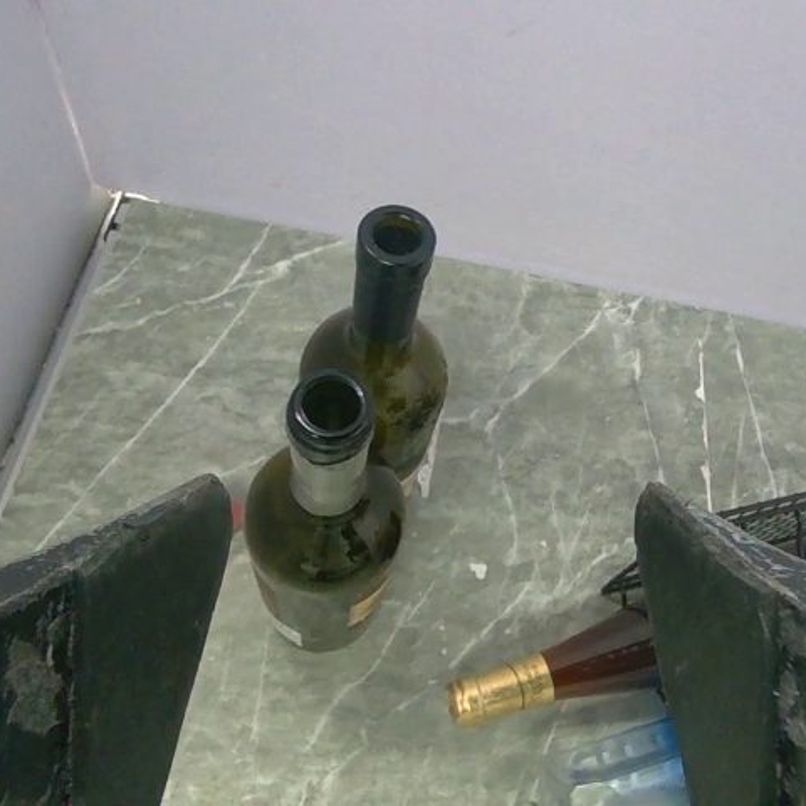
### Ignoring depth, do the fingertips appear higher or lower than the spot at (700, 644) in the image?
higher

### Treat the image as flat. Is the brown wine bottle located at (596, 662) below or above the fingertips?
below

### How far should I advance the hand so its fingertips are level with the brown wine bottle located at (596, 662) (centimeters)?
7.9 cm

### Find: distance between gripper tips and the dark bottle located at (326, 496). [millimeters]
126 mm

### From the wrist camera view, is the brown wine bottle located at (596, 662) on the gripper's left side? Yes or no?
no

